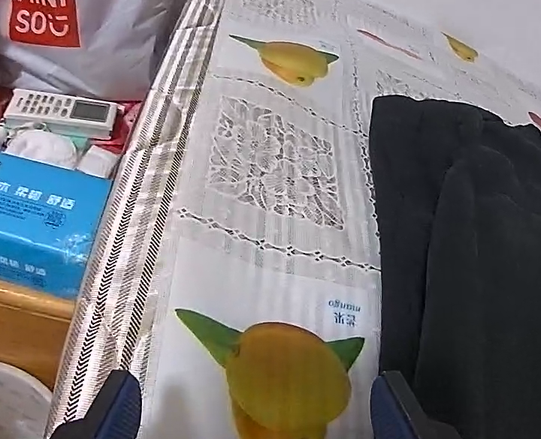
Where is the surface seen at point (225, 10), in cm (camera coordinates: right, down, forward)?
(-3.7, -18.0, 36.5)

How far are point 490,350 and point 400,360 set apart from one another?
0.148ft

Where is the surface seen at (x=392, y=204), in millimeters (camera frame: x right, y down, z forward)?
(69, -9, 254)

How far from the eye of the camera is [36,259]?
0.30m

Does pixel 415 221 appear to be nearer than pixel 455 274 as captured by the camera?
No

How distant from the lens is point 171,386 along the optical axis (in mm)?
154

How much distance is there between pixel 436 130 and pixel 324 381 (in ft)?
0.66

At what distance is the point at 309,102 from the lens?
30.6cm

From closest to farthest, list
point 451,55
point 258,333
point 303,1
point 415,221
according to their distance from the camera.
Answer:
point 258,333 < point 415,221 < point 303,1 < point 451,55

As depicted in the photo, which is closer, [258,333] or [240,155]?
[258,333]

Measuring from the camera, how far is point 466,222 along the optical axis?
24.2 centimetres

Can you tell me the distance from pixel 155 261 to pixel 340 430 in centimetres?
10.2

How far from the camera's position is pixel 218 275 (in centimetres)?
19.4

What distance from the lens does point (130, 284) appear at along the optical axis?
0.18 m

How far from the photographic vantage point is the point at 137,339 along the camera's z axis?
163 mm

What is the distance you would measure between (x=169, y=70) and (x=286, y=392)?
8.54 inches

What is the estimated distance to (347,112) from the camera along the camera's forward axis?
1.044ft
